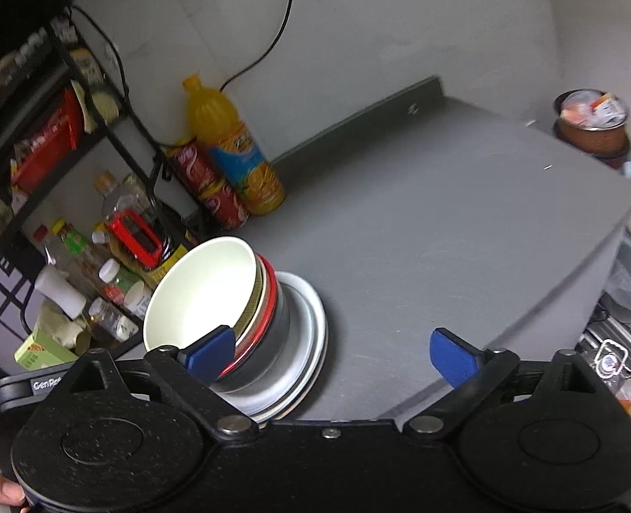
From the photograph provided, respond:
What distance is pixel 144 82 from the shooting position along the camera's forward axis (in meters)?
0.46

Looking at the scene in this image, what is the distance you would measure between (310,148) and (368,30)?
0.27 m

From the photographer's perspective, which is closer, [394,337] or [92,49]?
[394,337]

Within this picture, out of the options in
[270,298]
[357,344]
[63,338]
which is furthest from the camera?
[63,338]

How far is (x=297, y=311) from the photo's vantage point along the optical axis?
35.1 cm

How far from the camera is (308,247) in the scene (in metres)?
0.49

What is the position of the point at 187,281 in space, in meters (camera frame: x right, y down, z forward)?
(-0.153, 0.030, 0.366)

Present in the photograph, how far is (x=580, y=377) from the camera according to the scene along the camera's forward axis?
64 mm

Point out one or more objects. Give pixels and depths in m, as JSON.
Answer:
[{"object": "orange juice bottle", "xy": [231, 147], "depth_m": 0.503}, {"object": "cup", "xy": [593, 123], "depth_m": 0.530}, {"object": "plates", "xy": [310, 327], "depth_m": 0.333}, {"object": "cream bowl", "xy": [201, 291], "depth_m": 0.365}]

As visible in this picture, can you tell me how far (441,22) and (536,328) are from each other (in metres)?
0.65

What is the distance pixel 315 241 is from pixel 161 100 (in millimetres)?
380

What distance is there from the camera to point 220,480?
0.138 feet

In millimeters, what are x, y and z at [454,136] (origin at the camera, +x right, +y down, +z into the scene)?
(246, -214, 515)

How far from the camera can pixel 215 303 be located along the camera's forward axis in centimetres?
35.6

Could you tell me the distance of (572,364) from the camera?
0.225 feet

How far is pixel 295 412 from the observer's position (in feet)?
1.06

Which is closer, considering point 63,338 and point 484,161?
point 484,161

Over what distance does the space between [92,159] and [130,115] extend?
0.403ft
